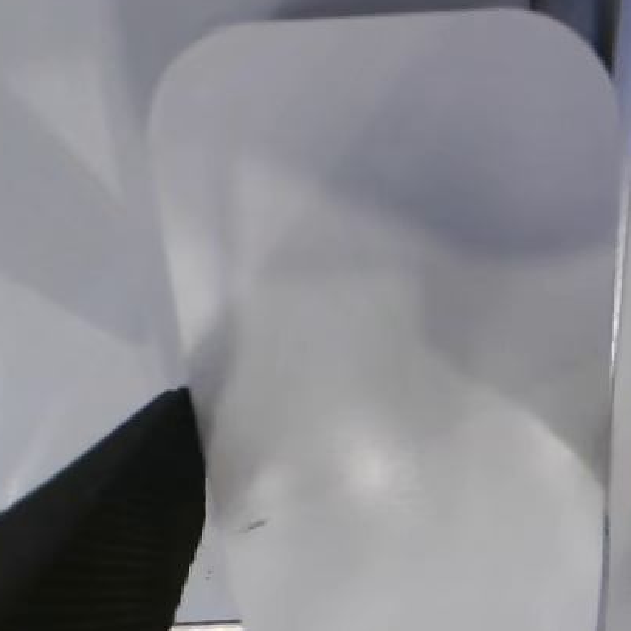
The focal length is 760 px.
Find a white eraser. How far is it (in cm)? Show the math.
Pixel: (394, 321)
Endpoints: (185, 343), (610, 343)
Size in the image = 610 − 185 = 425 px
True size ≈ 6.3 cm
Distance = focal length × true size / size in the image = 760 × 6.3 / 425 = 11.3 cm
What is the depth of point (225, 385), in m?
0.114
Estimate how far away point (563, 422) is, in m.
0.118
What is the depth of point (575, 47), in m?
0.102
